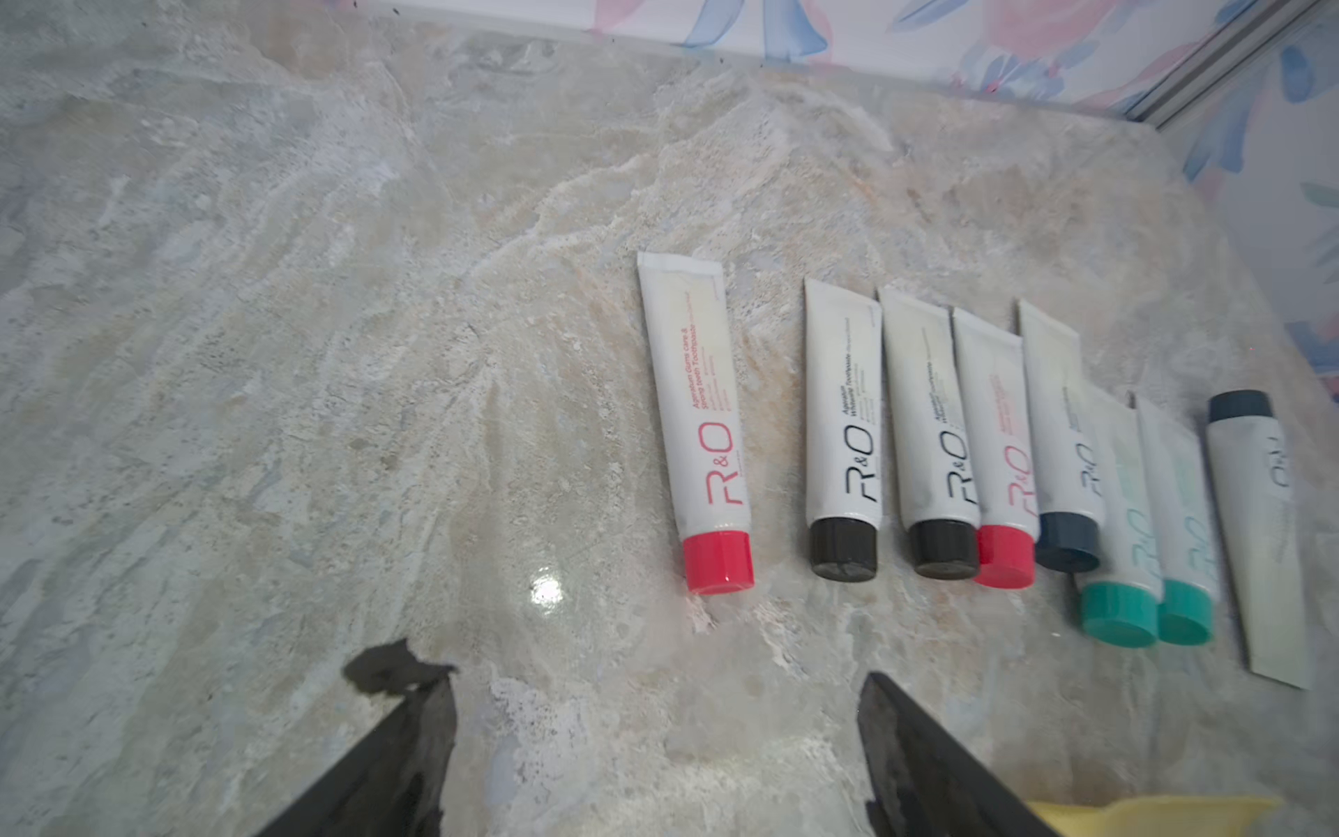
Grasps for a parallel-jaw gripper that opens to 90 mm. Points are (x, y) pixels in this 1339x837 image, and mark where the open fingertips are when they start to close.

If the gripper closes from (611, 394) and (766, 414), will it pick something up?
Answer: Yes

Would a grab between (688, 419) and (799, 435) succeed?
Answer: No

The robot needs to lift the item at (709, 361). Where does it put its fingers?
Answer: [[633, 398], [748, 403]]

